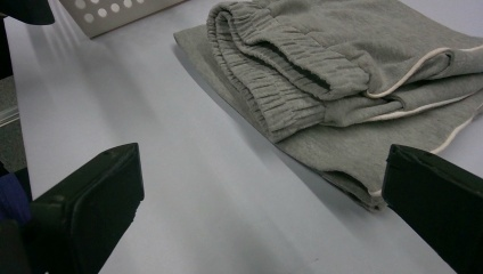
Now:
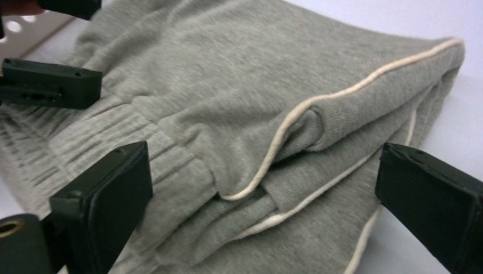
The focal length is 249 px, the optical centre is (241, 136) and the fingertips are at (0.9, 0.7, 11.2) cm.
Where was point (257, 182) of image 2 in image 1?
[394, 89]
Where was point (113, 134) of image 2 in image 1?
[302, 42]
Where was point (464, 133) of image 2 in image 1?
out of view
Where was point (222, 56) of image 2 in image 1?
[358, 30]
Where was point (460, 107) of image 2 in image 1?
out of view
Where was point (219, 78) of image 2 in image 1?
[361, 38]
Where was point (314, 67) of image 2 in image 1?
[434, 44]
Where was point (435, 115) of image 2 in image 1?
out of view
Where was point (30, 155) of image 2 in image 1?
[226, 50]
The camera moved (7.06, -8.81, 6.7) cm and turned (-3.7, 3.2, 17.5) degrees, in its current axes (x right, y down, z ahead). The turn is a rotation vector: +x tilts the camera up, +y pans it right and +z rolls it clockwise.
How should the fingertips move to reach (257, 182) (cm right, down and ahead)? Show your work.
Match in image 1: (394, 89)
Lens distortion: small
With the camera's turn undone = (394, 89) rotated by (3.7, -3.2, -17.5) degrees = (355, 32)
Parallax in y = 32 − 182 = -150 px
Pixels from centre = 32 − 136 = -104 px
Depth = (focal length × move down − pixels from centre × move ahead) ÷ parallax = (249 × (-8.81) − (-104) × 6.7) ÷ (-150) = (-2193.69 − (-696.8)) ÷ (-150) = -1496.89 ÷ (-150) = 10.0 cm
Right of the camera = (x − centre x) × depth ÷ focal length = (257 − 241) × 10.0 ÷ 249 = 0.6 cm
Down from the camera = (y − centre y) × depth ÷ focal length = (182 − 136) × 10.0 ÷ 249 = 1.8 cm
From the fingertips = (right, down, depth) − fingertips = (0.6, 1.8, 10.0) − (0.9, 0.7, 11.2) = (-0.3, 1.1, -1.2) cm
If I closed now, would that point be between the fingertips? yes
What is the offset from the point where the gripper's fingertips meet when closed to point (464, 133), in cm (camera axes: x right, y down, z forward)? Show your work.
Match in image 1: out of view, so can't triangulate
Depth by eye ≈ 12.1 cm
Right of the camera ≈ 11.0 cm
Down from the camera ≈ -0.2 cm
From the fingertips = (right, down, depth) − fingertips = (11.0, -0.2, 12.1) − (0.9, 0.7, 11.2) = (10.1, -0.9, 0.9) cm
If I closed now, would that point be between the fingertips? no
